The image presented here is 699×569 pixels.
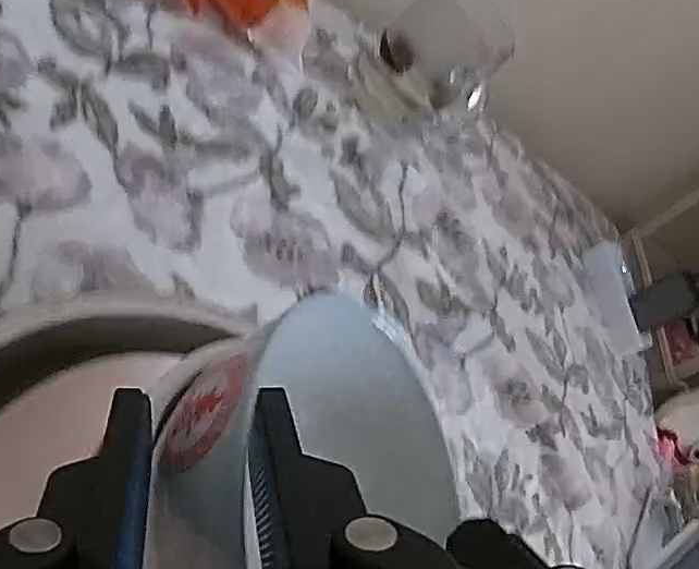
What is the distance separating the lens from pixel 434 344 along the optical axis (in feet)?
1.461

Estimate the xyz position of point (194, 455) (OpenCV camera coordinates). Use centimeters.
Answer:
(-2.8, 3.2, 12.0)

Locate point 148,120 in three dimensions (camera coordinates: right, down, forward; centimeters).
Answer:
(-11.2, -9.3, 35.9)

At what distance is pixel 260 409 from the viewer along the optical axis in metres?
0.115

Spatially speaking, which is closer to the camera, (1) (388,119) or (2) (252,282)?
(2) (252,282)

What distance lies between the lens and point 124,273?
308mm

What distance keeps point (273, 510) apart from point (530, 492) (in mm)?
405

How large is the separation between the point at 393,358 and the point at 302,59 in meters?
0.348

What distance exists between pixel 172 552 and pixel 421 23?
43.7 centimetres

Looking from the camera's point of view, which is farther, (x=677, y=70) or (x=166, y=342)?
(x=677, y=70)

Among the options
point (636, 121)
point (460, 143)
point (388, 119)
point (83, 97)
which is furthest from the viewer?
point (636, 121)

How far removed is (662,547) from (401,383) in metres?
0.526

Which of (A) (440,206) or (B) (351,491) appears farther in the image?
(A) (440,206)

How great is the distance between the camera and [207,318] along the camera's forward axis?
25.0 centimetres

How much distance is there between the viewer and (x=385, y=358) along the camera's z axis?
186mm

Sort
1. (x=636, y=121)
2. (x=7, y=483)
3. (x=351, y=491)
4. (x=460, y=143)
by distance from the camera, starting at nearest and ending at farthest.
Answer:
(x=351, y=491) → (x=7, y=483) → (x=460, y=143) → (x=636, y=121)

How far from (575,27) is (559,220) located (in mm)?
197

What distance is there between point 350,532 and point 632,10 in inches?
26.48

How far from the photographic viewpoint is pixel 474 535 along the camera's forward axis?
179 millimetres

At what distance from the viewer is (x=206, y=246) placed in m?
0.349

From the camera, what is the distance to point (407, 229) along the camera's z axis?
47.9 cm

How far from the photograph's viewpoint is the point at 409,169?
0.512m

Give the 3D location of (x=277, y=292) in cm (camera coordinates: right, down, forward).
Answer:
(-4.0, 0.5, 37.0)
